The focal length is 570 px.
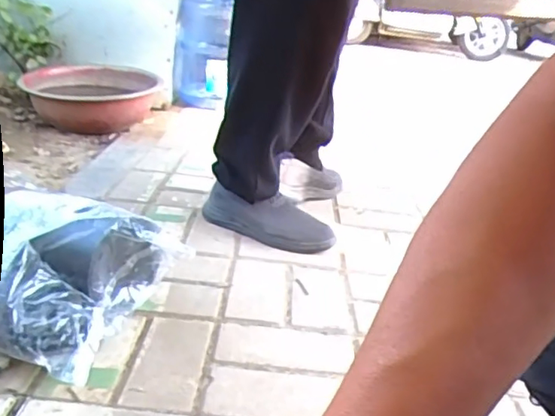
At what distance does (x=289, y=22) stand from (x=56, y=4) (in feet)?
3.667

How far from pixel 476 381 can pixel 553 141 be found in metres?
0.115

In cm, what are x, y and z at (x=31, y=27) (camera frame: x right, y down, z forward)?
(-74.9, -55.0, 173.9)

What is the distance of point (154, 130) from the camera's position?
1.647 meters

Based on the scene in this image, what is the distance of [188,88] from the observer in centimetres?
192.6

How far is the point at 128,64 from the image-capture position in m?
1.831

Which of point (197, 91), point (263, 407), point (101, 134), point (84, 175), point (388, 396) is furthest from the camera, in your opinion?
point (197, 91)

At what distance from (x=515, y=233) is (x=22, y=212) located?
2.465 ft

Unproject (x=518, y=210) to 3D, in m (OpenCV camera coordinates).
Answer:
(0.107, 0.001, 0.255)

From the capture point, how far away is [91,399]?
67.0 cm

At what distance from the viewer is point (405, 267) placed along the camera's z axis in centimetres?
27.6

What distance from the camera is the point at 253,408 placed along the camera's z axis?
0.677m

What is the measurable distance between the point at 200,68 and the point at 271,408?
141.4 cm

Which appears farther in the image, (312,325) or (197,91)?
(197,91)

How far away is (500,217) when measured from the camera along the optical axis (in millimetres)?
256

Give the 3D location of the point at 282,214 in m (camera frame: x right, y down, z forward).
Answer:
(0.009, 0.012, 1.077)

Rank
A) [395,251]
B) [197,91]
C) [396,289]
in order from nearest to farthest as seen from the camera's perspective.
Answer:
[396,289] < [395,251] < [197,91]

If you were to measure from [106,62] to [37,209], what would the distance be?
3.678 ft

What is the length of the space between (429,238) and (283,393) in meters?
0.483

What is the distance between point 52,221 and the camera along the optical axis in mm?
785

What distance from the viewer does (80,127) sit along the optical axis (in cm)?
155.6

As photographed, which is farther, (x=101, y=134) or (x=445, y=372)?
(x=101, y=134)

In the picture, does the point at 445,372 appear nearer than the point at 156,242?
Yes
